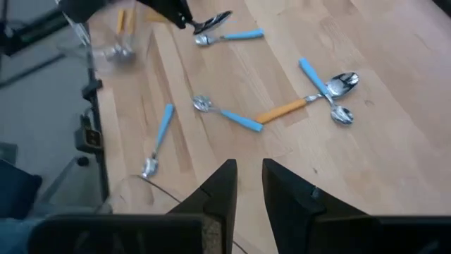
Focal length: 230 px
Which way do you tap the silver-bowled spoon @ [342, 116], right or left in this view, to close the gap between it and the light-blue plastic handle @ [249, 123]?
Left
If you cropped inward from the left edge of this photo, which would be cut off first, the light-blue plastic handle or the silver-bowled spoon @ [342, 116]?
The light-blue plastic handle
